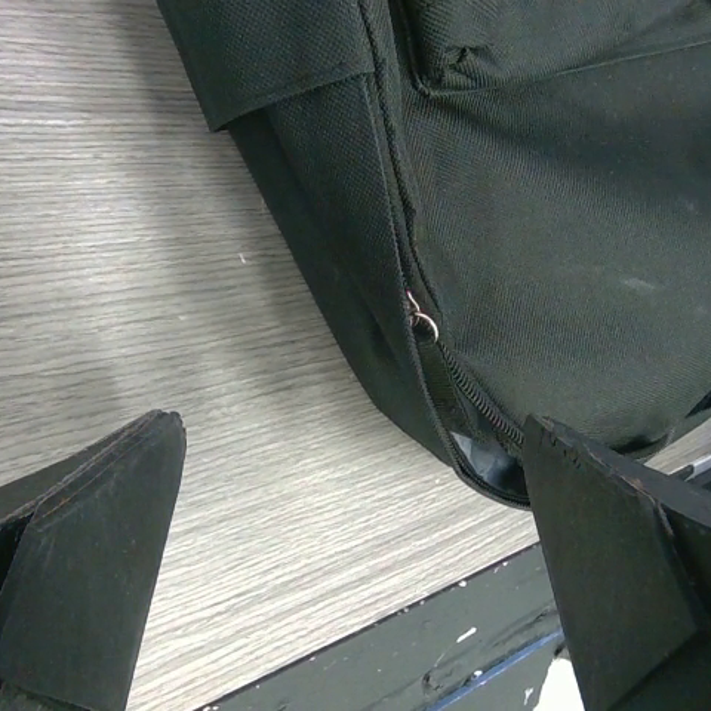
| approach-axis distance from the gripper tips to the bag seen at column 550, row 208 | 8.2 centimetres |
| the bag seen at column 550, row 208 lateral side vs the fingertips | right |
